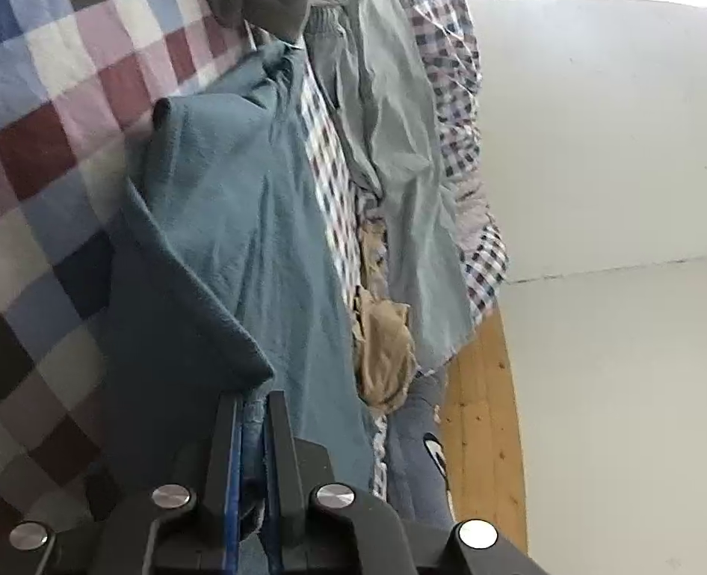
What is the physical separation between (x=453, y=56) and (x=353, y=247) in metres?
0.56

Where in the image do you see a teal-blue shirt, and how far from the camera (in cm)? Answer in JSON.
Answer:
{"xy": [232, 217], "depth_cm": 20.5}

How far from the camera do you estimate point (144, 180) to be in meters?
0.15

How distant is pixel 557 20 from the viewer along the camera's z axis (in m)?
1.23

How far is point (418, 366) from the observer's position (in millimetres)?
1141

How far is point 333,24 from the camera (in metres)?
0.60

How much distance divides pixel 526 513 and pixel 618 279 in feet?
3.77

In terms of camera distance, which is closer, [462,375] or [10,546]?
[10,546]

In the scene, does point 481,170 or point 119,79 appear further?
point 481,170

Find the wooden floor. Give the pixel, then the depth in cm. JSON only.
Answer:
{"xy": [487, 427], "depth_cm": 141.0}

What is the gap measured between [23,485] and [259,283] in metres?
0.15

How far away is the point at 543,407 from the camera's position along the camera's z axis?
146.5cm

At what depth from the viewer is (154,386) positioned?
0.435 ft

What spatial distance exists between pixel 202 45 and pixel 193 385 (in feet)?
0.56

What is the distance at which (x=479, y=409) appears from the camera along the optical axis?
1.46m

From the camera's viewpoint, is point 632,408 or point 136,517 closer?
point 136,517

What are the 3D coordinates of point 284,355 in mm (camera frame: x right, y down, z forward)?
(-41, 41, 275)

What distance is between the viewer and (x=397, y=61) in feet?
2.73

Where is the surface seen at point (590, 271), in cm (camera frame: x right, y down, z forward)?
(108.6, -6.8, 189.4)
